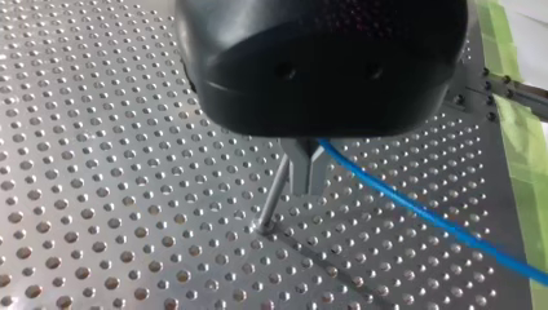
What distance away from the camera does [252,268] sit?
0.284m

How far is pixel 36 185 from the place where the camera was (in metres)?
0.284

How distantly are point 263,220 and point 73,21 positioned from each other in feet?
0.956

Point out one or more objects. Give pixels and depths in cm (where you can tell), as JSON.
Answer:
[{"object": "blue cable", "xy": [419, 211]}, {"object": "thin upright post", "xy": [274, 190], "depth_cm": 26.8}]

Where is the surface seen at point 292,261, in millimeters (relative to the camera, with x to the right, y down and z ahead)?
(11, 70, 293)

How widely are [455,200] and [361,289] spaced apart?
5.55 inches

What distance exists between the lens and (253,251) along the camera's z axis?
29.1 centimetres

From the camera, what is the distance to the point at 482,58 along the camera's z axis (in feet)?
1.757

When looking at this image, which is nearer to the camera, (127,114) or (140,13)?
(127,114)

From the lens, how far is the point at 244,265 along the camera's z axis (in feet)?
0.933

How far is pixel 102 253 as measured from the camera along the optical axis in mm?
266

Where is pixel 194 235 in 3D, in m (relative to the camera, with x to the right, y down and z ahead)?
(-0.062, 0.050, 0.288)

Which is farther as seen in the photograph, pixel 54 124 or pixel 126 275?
pixel 54 124

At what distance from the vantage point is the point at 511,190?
0.391 metres

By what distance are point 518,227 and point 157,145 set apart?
33.4 cm

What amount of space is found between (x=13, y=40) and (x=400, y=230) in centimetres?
39.0

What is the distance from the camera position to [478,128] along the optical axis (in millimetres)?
441

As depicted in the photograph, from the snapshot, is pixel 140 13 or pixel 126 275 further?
pixel 140 13
